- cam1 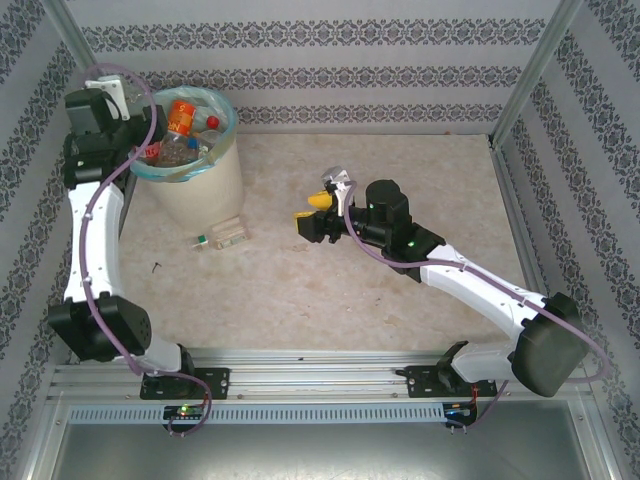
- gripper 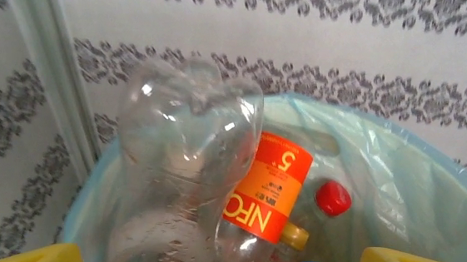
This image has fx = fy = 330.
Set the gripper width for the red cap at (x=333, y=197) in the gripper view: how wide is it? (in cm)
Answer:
3.1 cm
